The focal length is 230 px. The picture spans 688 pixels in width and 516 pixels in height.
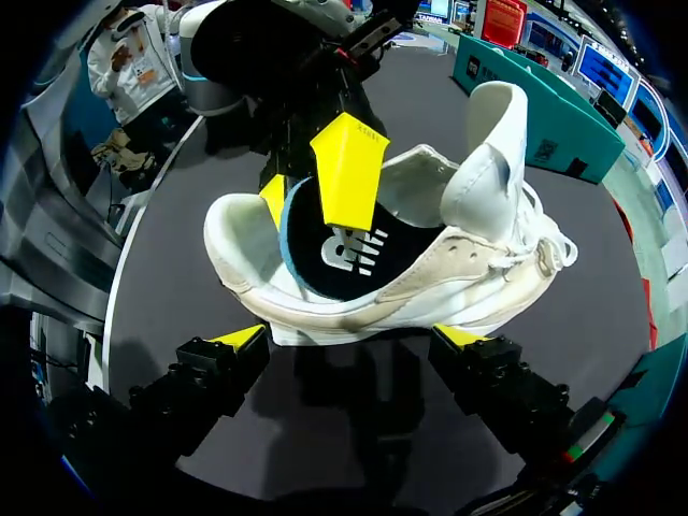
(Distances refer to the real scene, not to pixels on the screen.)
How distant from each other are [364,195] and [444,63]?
771 millimetres

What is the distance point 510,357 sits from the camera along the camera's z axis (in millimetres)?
61

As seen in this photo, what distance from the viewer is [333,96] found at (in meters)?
0.085

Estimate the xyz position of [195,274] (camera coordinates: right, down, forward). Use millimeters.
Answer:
(-167, 29, 207)

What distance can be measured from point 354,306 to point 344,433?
0.410 ft

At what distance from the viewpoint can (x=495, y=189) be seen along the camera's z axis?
0.064 meters

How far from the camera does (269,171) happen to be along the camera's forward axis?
0.137 m

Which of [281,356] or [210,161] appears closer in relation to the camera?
[281,356]

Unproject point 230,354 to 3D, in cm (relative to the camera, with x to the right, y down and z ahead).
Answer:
(-4.4, 4.0, 7.0)

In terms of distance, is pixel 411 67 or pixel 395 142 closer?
pixel 395 142

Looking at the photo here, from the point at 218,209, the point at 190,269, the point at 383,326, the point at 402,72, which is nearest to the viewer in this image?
the point at 218,209

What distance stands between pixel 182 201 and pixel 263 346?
11.00 inches

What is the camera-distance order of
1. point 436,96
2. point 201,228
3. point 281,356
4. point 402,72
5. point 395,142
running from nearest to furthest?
point 281,356
point 201,228
point 395,142
point 436,96
point 402,72

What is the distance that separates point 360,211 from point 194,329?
208 mm

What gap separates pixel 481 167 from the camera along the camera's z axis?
6.0 cm

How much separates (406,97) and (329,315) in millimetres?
427

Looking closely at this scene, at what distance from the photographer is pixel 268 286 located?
105 mm

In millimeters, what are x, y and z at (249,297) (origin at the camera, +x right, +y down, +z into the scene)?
(-48, 24, 102)

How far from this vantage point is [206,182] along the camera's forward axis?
273 mm

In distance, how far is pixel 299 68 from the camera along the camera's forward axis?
3.59 inches

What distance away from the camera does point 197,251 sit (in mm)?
220

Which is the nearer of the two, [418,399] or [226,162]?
[418,399]

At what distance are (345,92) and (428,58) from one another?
76.9 centimetres
